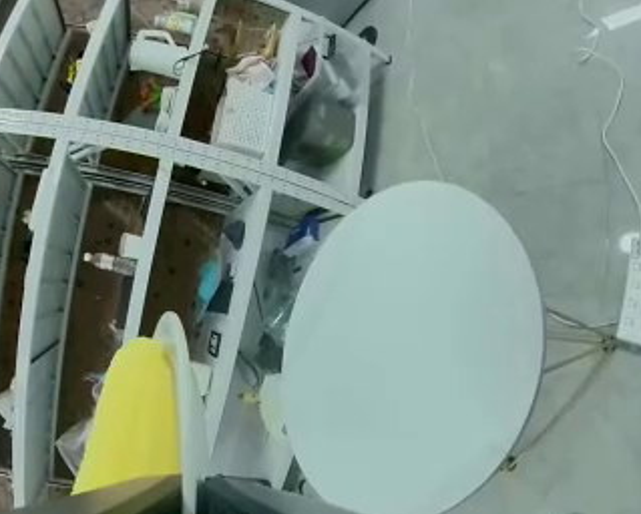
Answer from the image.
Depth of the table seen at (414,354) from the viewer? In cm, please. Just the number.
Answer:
39.0
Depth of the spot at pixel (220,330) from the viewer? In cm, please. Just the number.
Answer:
123.2
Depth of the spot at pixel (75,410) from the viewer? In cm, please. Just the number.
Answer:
119.1
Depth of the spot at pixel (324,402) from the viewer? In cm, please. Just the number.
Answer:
48.9
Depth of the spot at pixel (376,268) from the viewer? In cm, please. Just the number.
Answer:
48.8
